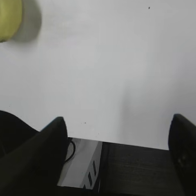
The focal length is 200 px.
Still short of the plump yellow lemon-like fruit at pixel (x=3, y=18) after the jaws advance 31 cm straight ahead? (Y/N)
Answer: N
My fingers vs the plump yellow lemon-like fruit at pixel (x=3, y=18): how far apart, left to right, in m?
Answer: left: 0.118 m
